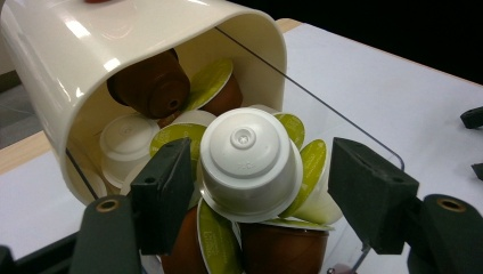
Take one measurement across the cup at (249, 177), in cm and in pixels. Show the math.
True span: about 4.3 cm
Endpoints: (249, 107), (249, 222)
Apparent span = 222 - 107 = 115 px
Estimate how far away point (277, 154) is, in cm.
8.2
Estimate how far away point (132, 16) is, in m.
0.11
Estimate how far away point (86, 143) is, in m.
0.18
